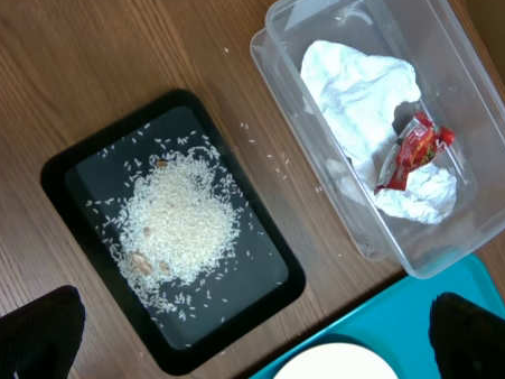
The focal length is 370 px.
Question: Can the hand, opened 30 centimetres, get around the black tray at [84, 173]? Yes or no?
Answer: yes

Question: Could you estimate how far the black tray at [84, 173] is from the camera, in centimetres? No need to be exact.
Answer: 41 centimetres or so.

